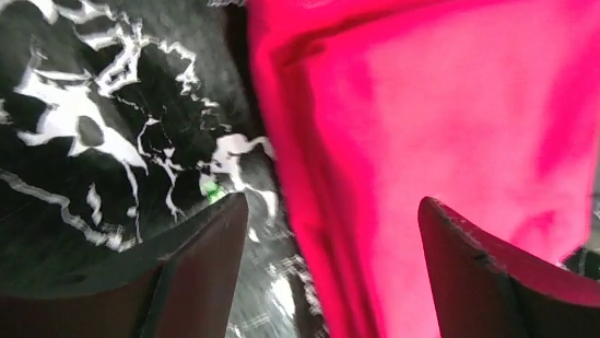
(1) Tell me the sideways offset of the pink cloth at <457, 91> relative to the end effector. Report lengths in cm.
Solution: 5.3 cm right
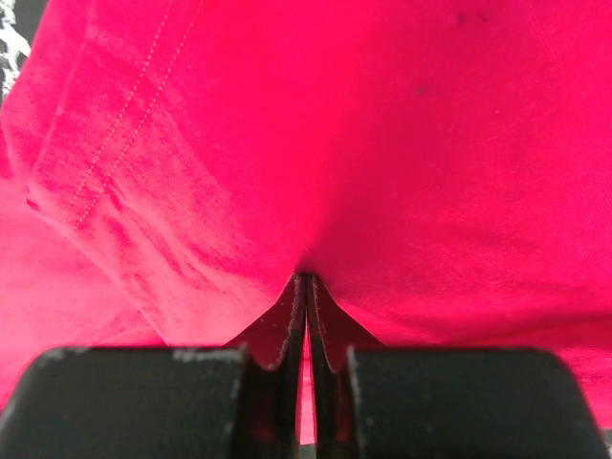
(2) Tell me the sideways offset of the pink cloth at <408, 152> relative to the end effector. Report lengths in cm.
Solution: 3.1 cm right
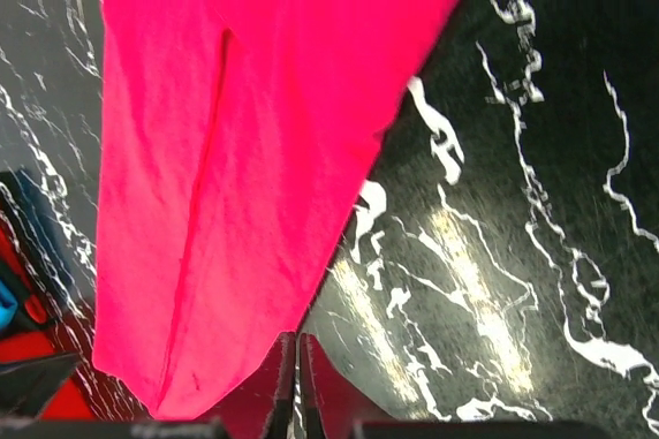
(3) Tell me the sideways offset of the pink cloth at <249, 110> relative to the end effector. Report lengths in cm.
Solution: 2.8 cm left
